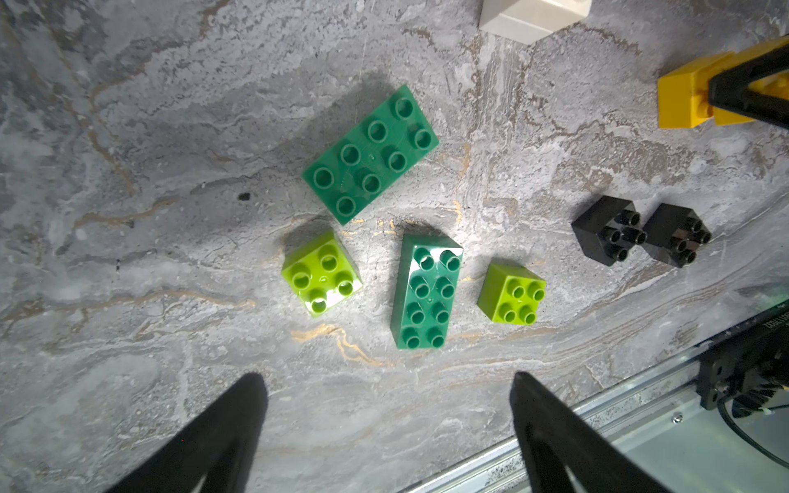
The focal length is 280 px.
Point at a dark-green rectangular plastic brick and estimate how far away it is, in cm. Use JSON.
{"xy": [393, 137], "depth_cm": 12.9}
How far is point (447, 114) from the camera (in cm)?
15.2
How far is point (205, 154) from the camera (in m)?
0.131
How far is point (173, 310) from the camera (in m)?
0.147
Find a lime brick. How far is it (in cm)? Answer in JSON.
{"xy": [319, 271], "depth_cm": 13.9}
